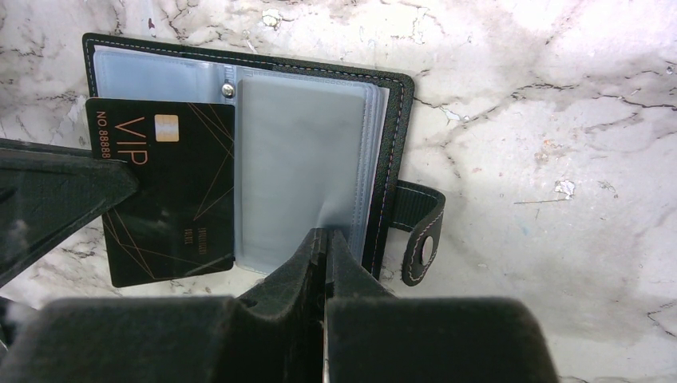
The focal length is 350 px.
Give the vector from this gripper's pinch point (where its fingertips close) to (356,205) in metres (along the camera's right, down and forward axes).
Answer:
(0.012, -0.014, -0.005)

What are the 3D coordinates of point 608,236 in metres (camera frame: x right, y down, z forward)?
(0.099, 0.016, 0.126)

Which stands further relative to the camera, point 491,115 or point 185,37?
point 185,37

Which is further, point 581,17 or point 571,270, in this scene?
point 571,270

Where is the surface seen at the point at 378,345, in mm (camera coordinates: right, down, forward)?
(3, 13, 30)

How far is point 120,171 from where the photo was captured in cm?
13.2

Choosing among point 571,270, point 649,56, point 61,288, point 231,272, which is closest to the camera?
point 649,56

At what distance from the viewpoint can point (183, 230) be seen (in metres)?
0.154

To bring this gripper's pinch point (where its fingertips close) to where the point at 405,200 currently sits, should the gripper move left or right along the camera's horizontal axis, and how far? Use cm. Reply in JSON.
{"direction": "right", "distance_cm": 3.1}

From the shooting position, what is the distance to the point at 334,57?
136 millimetres

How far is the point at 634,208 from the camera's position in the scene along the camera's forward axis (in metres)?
0.120

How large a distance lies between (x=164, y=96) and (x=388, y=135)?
0.102m

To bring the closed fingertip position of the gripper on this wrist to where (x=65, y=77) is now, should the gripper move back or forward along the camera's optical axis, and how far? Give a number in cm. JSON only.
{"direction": "forward", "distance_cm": 3.3}

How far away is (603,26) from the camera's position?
0.351 feet

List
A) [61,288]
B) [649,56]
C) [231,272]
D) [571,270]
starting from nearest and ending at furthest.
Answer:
[649,56] < [571,270] < [231,272] < [61,288]

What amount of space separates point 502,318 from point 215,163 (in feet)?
0.456

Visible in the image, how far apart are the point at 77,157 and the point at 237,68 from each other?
69 millimetres

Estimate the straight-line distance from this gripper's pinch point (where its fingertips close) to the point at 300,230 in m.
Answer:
0.014

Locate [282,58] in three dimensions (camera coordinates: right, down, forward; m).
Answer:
(-0.024, -0.055, 0.140)

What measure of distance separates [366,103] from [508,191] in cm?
6.3

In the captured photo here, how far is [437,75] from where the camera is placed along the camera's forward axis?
126 mm

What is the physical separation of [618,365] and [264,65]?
18.9cm

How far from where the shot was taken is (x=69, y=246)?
0.228m

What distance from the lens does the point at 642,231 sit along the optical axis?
12.2 centimetres

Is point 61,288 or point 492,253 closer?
point 492,253

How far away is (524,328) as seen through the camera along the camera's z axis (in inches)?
1.24

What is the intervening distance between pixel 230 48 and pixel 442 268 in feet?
0.433
